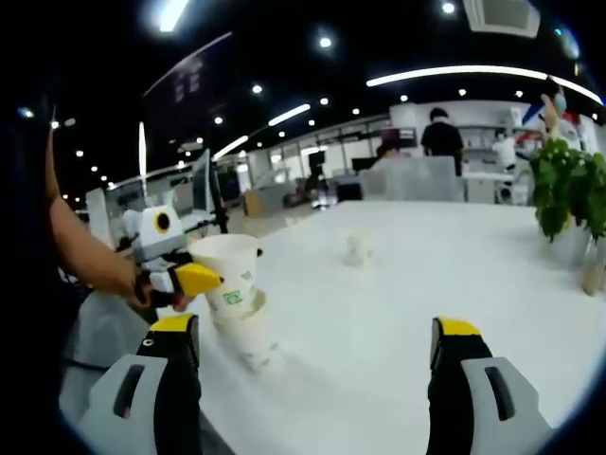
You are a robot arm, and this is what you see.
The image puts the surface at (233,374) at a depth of 211 millimeters.
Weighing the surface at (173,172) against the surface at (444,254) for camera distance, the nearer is the surface at (444,254).
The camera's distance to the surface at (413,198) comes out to 1051 millimeters.
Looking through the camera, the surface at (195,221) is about 644 millimeters away.
